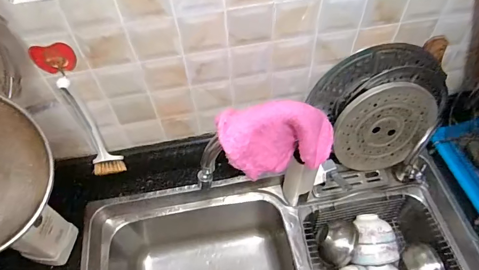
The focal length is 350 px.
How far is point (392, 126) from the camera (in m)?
0.759
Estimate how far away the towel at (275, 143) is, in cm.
54.1
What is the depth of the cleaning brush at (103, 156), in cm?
62.2
